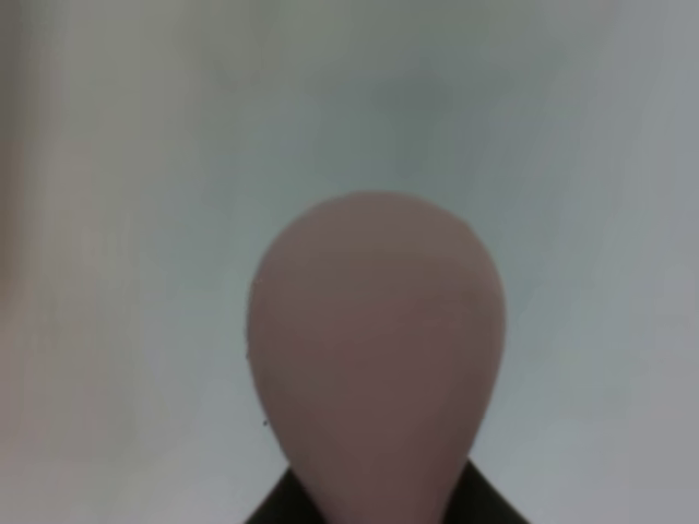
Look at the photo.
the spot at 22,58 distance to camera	28.7 centimetres
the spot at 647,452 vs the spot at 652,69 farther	the spot at 652,69
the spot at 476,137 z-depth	28.9 centimetres
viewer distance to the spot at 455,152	29.0 centimetres
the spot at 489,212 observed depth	29.4 centimetres
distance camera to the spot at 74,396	30.7 centimetres
